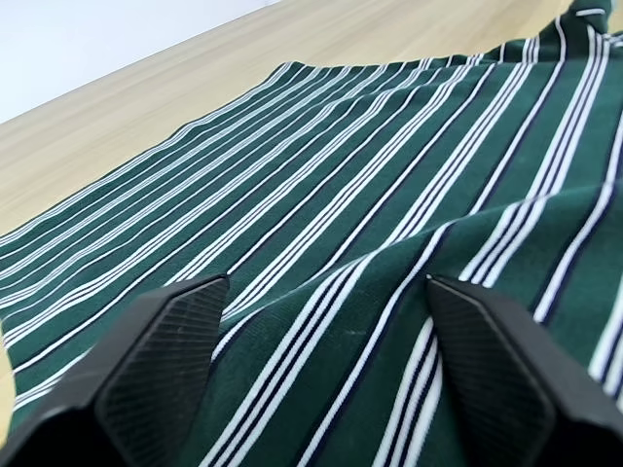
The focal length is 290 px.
(1) Estimate the camera's range to the point at (16, 195). Measure in m.
Solution: Around 0.258 m.
(2) What's the depth of the point at (302, 385) in this frame? Measure in m.
Solution: Around 0.082 m.
(3) the point at (373, 188) vs the point at (304, 261), which is further away
Solution: The point at (373, 188).
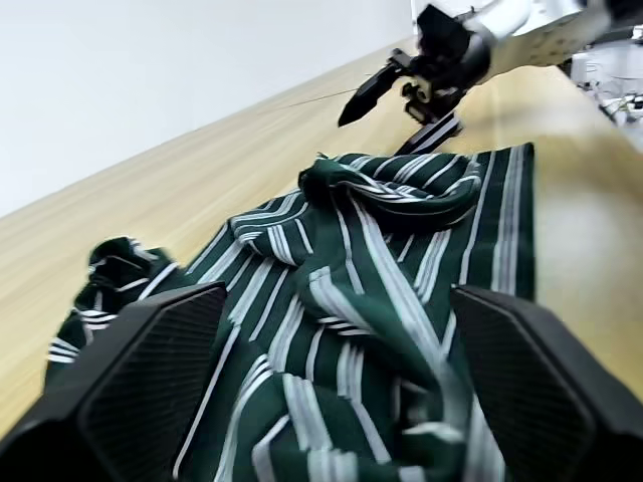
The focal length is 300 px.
(4) Estimate the camera's range to the point at (28, 238). Measure in m.
Solution: Around 0.464 m.
(5) What's the depth of the point at (239, 261) in this frame? Measure in m.
Solution: Around 0.241 m.
(6) the point at (528, 227) vs the point at (398, 367), which is further away
Solution: The point at (528, 227).
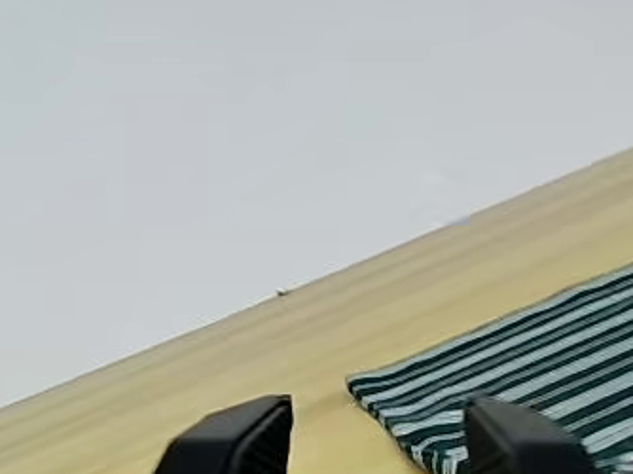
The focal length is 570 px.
(7) Estimate the camera's range to the point at (459, 416). Measure in m.
Solution: Around 0.287 m.
(8) What's the depth of the point at (298, 395) in this frame? Measure in m.
Solution: Around 0.416 m.
(9) the point at (355, 338) vs the point at (478, 419), which is further away
Solution: The point at (355, 338).
